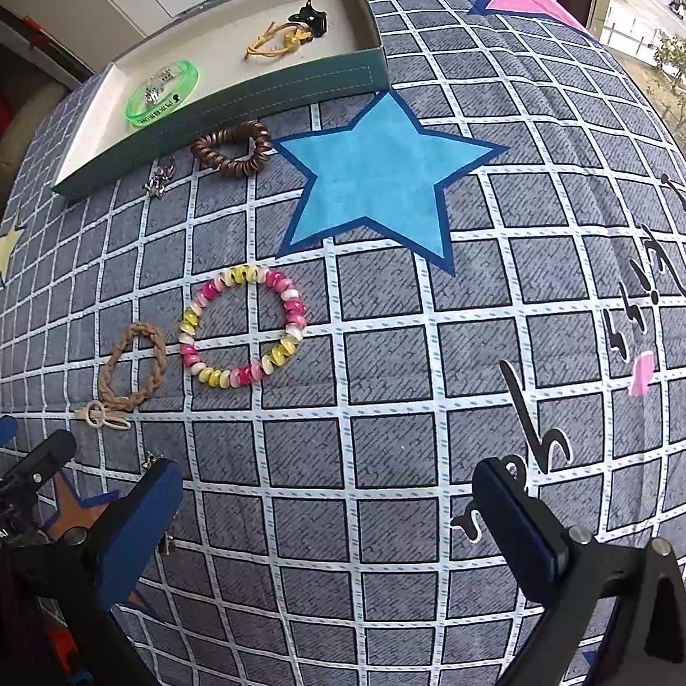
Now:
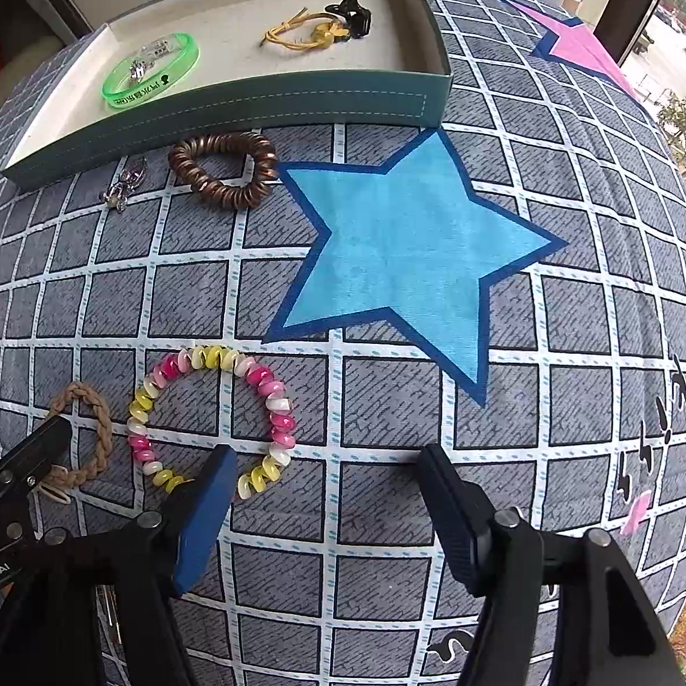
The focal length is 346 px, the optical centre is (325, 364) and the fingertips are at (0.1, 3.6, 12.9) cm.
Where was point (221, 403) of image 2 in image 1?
[249, 308]
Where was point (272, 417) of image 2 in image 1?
[286, 304]
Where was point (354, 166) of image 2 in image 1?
[328, 129]
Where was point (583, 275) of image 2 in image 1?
[528, 168]
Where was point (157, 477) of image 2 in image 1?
[201, 374]
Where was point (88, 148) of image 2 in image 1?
[125, 158]
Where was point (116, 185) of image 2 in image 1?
[154, 179]
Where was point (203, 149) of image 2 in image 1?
[216, 141]
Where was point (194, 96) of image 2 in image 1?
[202, 104]
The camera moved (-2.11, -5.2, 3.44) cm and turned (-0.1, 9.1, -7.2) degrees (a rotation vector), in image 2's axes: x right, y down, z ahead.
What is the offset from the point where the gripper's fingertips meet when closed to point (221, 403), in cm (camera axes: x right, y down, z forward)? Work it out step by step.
Same point in image 1: (249, 308)
Lens distortion: small
Without the rotation = (249, 308) rotated by (0.1, -9.1, 7.2) degrees = (197, 292)
Disparity in y = 292 - 403 = -111 px
Pixels from centre = 292 - 364 = -72 px
Depth = (focal length * move down - pixels from centre * move ahead) / disparity = (346 * (-5.2) - (-72) * 3.44) / (-111) = (-1799.2 - (-247.68)) / (-111) = -1551.52 / (-111) = 14.0 cm
Right of the camera ~ -4.4 cm
Down from the camera ~ 1.7 cm
From the fingertips = (right, down, depth) - fingertips = (-4.4, 1.7, 14.0) - (0.1, 3.6, 12.9) = (-4.5, -1.9, 1.1) cm
If I closed now, would that point be between the fingertips? no
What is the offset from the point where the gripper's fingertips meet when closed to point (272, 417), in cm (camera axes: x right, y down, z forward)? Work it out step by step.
Same point in image 1: (286, 304)
Lens distortion: small
Without the rotation = (286, 304) rotated by (0.1, -9.1, 7.2) degrees = (237, 294)
Disparity in y = 294 - 417 = -123 px
Pixels from centre = 294 - 364 = -70 px
Depth = (focal length * move down - pixels from centre * move ahead) / disparity = (346 * (-5.2) - (-70) * 3.44) / (-123) = (-1799.2 - (-240.8)) / (-123) = -1558.4 / (-123) = 12.7 cm
Right of the camera = (x - centre x) * depth / focal length = (272 - 325) * 12.7 / 346 = -1.9 cm
Down from the camera = (y - centre y) * depth / focal length = (417 - 364) * 12.7 / 346 = 1.9 cm
From the fingertips = (right, down, depth) - fingertips = (-1.9, 1.9, 12.7) - (0.1, 3.6, 12.9) = (-2.0, -1.7, -0.2) cm
If I closed now, would that point be between the fingertips? maybe
